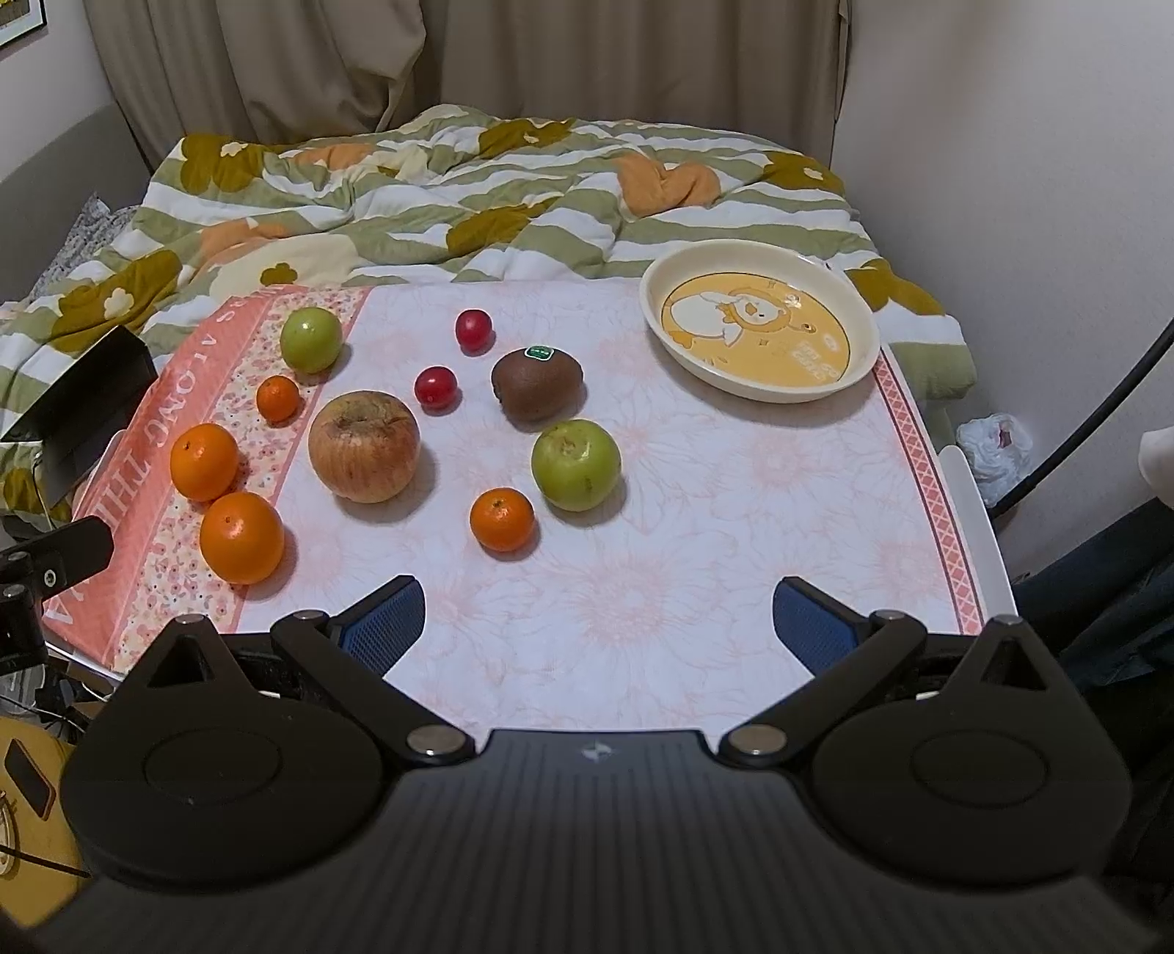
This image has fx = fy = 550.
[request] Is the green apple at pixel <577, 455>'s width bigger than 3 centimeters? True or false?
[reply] True
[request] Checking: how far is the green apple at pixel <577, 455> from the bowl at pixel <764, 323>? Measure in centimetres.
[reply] About 23 centimeters
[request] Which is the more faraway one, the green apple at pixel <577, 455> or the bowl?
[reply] The bowl
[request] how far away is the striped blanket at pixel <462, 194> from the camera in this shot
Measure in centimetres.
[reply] About 97 centimeters
